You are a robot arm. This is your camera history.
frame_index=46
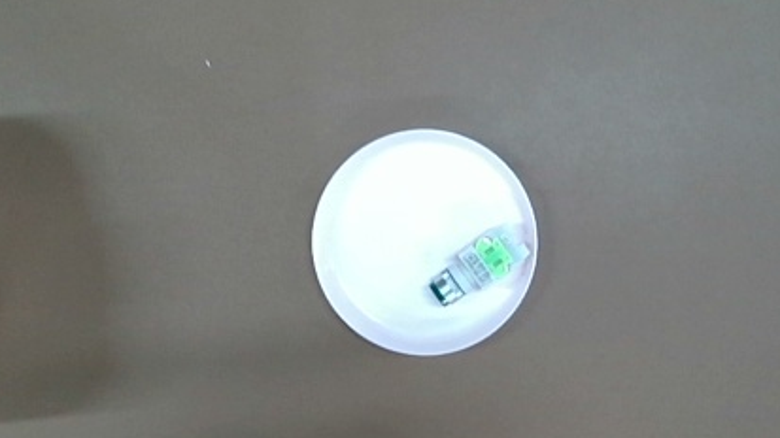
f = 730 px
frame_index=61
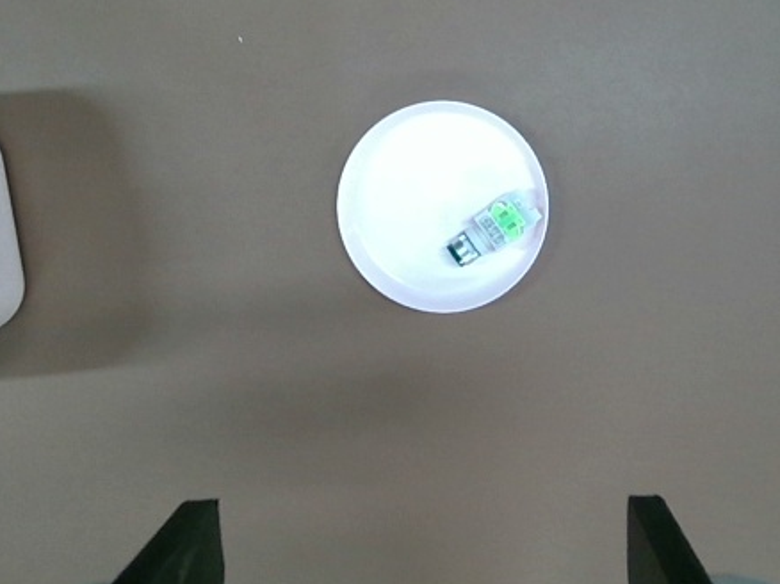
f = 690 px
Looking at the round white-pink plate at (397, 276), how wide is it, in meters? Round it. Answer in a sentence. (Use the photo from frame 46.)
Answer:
My estimate is 0.18 meters.
